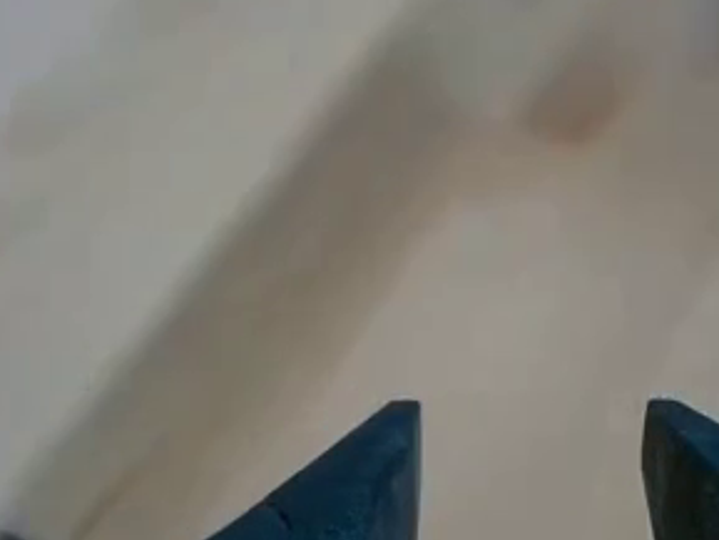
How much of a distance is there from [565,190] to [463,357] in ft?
0.37

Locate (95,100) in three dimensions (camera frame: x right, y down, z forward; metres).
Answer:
(-0.134, -0.087, 0.434)

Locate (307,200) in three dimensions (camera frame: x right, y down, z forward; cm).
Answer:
(-2.6, -3.6, 42.7)

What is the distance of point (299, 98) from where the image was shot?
44.5 centimetres

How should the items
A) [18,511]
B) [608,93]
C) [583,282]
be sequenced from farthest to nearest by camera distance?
[608,93], [583,282], [18,511]

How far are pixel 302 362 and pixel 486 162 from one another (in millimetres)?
149

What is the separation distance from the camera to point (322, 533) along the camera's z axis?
0.07m

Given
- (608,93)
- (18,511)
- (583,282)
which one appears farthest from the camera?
(608,93)

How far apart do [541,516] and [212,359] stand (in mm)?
178

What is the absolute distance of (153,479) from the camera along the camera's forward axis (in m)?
0.38

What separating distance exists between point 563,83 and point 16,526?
0.36m

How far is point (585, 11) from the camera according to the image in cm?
47.8

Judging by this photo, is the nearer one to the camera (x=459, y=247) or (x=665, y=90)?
(x=459, y=247)

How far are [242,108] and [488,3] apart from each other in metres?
0.16

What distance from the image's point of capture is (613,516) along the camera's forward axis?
1.276ft

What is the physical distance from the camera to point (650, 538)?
387 mm

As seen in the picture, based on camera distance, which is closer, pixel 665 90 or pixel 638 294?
pixel 638 294

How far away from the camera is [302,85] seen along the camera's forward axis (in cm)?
44.7

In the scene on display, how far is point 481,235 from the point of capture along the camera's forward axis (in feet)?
1.41

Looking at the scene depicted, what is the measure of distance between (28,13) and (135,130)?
86 mm

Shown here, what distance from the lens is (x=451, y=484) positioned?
0.39 meters

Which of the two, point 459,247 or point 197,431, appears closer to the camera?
point 197,431

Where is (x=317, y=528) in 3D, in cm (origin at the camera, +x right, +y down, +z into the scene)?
(-0.3, 2.2, 6.9)
